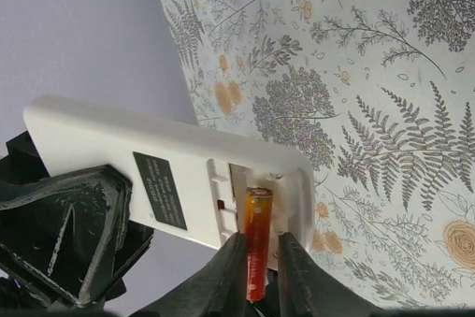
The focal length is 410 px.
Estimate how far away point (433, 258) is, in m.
0.324
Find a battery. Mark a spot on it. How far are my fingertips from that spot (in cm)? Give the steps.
Where the fingertips would meet: pixel (262, 241), depth ≈ 14.9 cm
Battery: pixel (259, 195), depth ≈ 13.9 cm
Ahead = object depth - fingertip depth = 13.9 - 14.9 = -1.0 cm
Right of the fingertips ≈ -0.1 cm
Down from the fingertips ≈ -1.7 cm
Total distance = √(ahead² + right² + down²) = √((-1.0)² + (-0.1)² + (-1.7)²) = 2.0 cm
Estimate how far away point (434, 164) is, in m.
0.286
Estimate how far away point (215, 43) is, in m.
0.499
